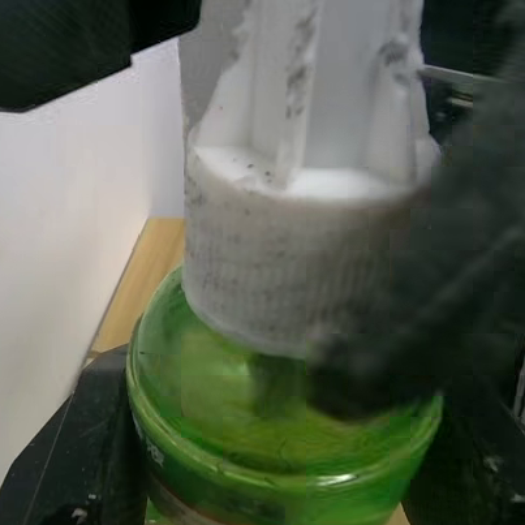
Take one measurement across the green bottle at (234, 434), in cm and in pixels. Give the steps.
Physical size ≈ 3.9 cm
Endpoints: (128, 382), (391, 512)
Apparent size = √((391 - 128)² + (512 - 382)²) = 293 px
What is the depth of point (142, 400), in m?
0.066
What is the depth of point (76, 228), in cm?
37.9
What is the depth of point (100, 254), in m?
0.433
